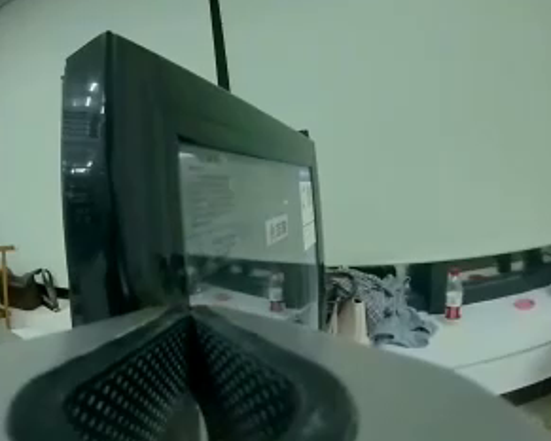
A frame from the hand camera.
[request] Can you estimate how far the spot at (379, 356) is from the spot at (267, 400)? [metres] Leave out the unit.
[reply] 0.033
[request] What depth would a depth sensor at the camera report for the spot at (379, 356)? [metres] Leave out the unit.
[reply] 0.084
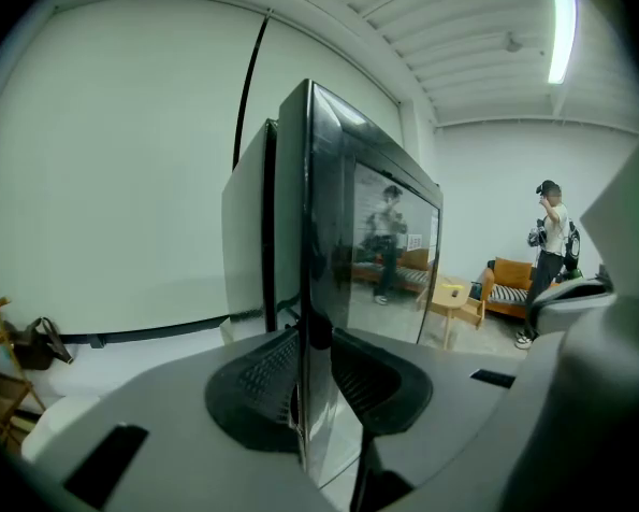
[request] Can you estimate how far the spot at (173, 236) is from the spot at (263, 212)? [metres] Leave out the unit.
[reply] 0.699
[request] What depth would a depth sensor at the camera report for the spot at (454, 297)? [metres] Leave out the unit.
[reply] 1.084
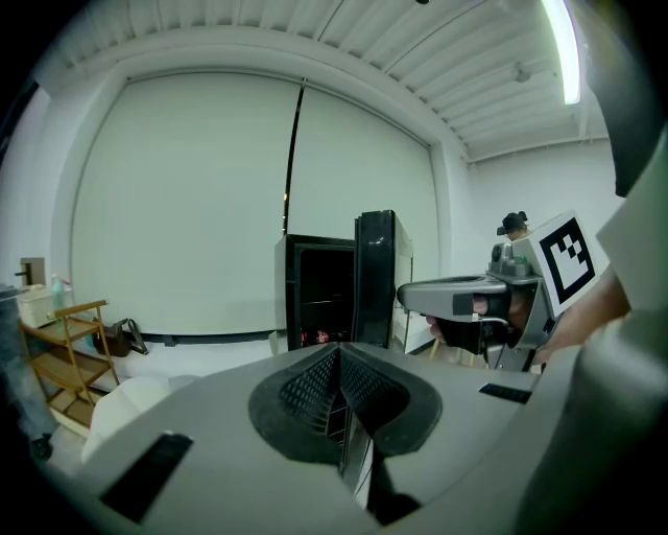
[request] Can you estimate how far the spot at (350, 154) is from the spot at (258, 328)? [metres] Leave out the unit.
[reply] 1.490
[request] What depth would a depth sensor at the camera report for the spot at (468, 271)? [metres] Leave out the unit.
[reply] 1.776
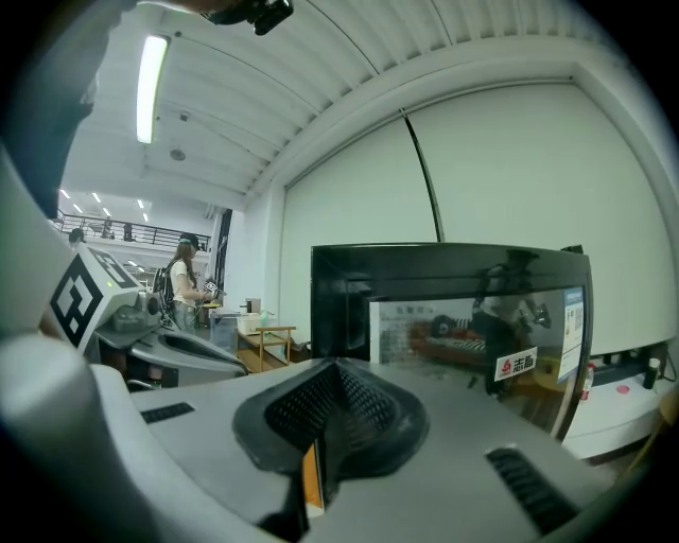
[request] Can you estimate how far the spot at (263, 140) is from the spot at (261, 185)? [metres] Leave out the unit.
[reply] 0.619
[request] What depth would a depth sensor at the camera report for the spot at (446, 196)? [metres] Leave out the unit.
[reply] 0.821
